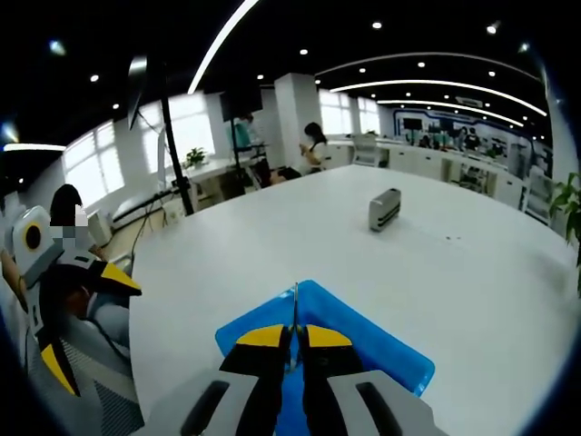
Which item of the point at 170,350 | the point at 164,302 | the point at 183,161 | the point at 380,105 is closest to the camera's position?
the point at 170,350

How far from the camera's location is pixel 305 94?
329.0 cm

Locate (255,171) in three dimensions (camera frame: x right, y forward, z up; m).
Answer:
(-0.460, 2.249, 0.759)

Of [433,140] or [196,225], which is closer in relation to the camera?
[196,225]

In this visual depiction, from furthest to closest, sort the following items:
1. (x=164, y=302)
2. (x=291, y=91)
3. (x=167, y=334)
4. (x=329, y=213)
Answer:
(x=291, y=91) → (x=329, y=213) → (x=164, y=302) → (x=167, y=334)

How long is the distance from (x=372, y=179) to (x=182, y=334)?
823 mm

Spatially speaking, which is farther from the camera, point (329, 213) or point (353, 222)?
point (329, 213)

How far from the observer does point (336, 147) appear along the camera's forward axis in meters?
2.975

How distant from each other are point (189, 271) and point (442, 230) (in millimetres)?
561

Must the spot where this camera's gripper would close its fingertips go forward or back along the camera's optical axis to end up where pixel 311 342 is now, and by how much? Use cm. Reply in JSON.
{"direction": "back", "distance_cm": 4.5}

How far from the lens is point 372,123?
18.231 ft

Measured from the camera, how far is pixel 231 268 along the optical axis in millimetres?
332

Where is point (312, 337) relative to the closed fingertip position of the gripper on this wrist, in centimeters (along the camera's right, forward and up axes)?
(0.6, -3.9, 0.9)

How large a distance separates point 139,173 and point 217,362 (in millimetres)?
4373

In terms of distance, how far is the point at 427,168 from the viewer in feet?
6.163

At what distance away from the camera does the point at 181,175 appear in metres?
0.719

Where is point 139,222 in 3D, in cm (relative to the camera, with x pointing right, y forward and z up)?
(-338.7, 323.9, 24.0)

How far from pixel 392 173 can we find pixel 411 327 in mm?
834

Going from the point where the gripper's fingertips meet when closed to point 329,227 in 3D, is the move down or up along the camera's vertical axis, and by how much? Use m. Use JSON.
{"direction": "up", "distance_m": 0.074}

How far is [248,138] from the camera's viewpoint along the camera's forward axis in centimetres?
164.0

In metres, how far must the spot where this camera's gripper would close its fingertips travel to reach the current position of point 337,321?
0.077

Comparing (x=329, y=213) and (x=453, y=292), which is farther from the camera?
(x=329, y=213)

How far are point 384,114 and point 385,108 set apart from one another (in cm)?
29.8

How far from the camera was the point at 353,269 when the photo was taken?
29.4cm

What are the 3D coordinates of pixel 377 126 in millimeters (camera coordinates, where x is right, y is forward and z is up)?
(3040, 5679, 3832)

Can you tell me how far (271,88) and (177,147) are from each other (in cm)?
275.2

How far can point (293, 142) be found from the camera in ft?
12.305
